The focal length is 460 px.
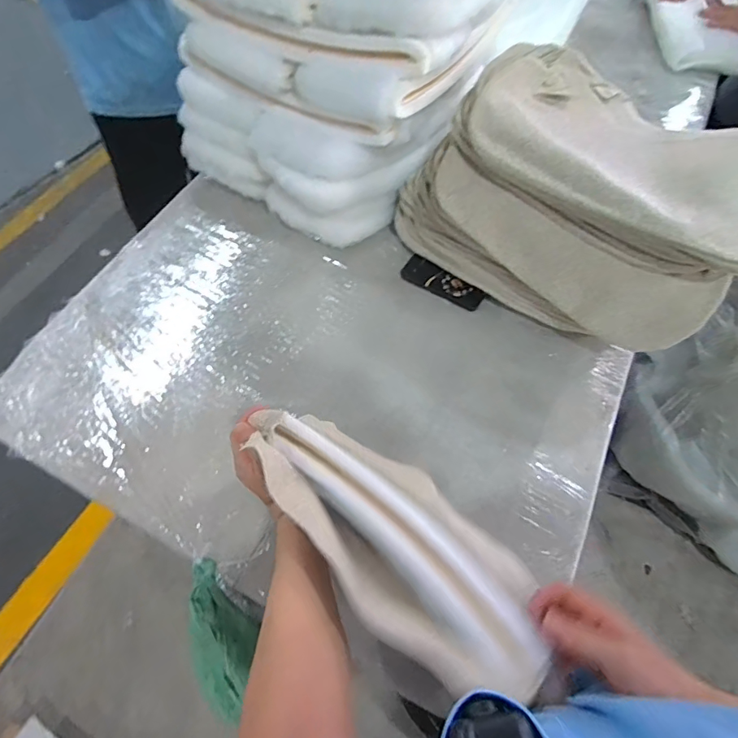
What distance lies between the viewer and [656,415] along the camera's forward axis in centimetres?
126.3

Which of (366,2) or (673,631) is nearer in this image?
(366,2)

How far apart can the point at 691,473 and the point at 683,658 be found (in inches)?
18.39

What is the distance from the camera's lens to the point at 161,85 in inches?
41.30

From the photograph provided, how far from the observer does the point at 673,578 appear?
1.297m

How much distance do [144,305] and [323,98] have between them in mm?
508

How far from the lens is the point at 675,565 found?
1295 mm

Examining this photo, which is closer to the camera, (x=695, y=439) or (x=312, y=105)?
(x=312, y=105)

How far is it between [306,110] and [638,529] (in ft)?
4.603

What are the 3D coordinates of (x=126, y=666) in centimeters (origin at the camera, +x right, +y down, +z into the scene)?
(-66.7, 81.7, 126.2)

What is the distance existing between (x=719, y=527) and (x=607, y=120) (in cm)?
104.2

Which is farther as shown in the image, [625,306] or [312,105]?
[312,105]

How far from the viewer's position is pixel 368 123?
0.728 meters

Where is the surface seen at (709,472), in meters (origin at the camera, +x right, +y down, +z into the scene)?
(0.849, 0.259, 1.145)

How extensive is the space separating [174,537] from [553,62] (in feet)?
3.024

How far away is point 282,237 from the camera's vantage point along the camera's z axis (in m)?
0.956

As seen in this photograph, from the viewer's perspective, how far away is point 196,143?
3.105 feet

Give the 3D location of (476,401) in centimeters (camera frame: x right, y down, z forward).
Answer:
(18.0, 5.5, 76.8)

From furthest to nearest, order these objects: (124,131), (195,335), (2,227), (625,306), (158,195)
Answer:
(2,227) → (158,195) → (124,131) → (195,335) → (625,306)

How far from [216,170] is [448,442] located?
74.7cm

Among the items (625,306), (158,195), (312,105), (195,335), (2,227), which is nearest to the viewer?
(625,306)

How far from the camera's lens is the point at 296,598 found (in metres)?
0.450

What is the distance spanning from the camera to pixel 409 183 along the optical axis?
0.869 m
